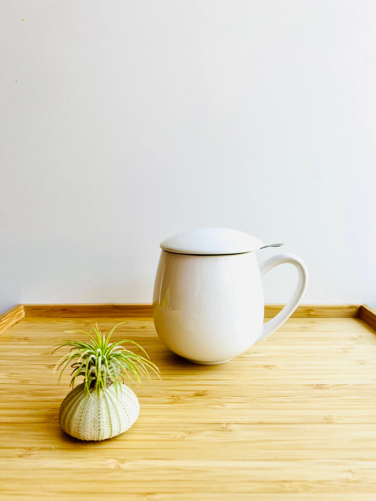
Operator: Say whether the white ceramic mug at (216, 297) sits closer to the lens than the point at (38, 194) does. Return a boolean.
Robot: true
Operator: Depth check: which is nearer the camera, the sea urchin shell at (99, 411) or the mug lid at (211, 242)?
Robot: the sea urchin shell
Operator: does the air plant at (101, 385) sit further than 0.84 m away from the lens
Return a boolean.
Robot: false
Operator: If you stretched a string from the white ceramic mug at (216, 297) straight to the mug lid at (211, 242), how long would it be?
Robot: about 4 cm
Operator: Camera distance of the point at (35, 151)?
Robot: about 55 cm
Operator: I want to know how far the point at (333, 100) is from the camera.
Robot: about 54 cm
